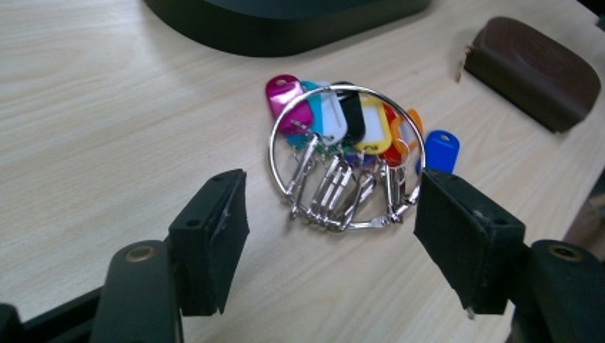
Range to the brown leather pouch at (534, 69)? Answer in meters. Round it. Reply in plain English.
The z-distance from the camera to the brown leather pouch at (534, 69) is 0.24 m.
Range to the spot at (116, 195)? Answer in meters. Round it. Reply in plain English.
The z-distance from the camera to the spot at (116, 195) is 0.13 m.
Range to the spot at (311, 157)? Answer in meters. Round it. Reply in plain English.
The z-distance from the camera to the spot at (311, 157) is 0.17 m.
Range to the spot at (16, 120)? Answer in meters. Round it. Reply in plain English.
The z-distance from the camera to the spot at (16, 120) is 0.14 m.
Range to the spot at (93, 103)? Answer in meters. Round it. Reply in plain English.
The z-distance from the camera to the spot at (93, 103) is 0.15 m.
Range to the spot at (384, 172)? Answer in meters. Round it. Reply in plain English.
The z-distance from the camera to the spot at (384, 172) is 0.17 m.
